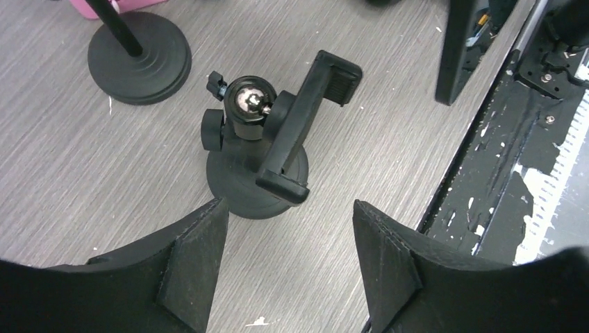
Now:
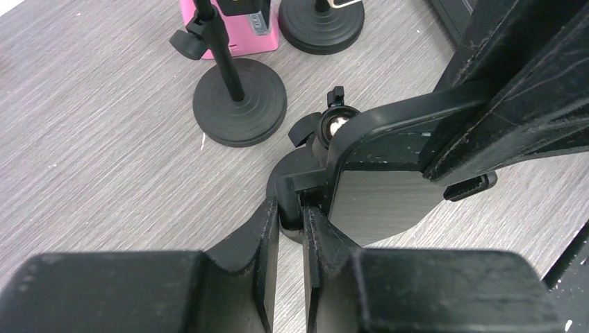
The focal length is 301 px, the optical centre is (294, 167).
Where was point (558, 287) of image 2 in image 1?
[460, 173]
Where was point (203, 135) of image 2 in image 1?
[109, 99]
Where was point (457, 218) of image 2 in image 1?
[370, 131]
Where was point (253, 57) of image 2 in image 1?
[147, 9]
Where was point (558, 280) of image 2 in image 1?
[460, 167]
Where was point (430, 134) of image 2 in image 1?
moved
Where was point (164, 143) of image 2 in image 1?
[67, 114]
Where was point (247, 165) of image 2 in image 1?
[162, 120]
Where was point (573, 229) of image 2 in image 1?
[467, 122]
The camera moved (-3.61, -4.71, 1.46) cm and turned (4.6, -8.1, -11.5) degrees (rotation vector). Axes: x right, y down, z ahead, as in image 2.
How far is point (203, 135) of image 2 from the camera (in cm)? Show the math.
Match in image 1: (109, 99)
Lens distortion: small
Without the rotation = (109, 99) rotated by (-4.6, 8.1, 11.5) degrees = (179, 99)
Parallax in y = 99 - 135 = -36 px
Pixels from centre = 99 - 167 = -68 px
Depth = (focal length × move down - pixels from centre × move ahead) / parallax = (301 × (-4.71) - (-68) × 1.46) / (-36) = (-1417.71 - (-99.28)) / (-36) = -1318.43 / (-36) = 36.6 cm
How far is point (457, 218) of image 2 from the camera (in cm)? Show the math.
Match in image 1: (370, 131)
Lens distortion: small
Without the rotation = (370, 131) rotated by (-4.6, 8.1, 11.5) degrees = (420, 175)
Parallax in y = 175 - 218 = -43 px
Pixels from centre = 175 - 167 = 8 px
Depth = (focal length × move down - pixels from centre × move ahead) / parallax = (301 × (-4.71) - 8 × 1.46) / (-43) = (-1417.71 - 11.68) / (-43) = -1429.39 / (-43) = 33.2 cm
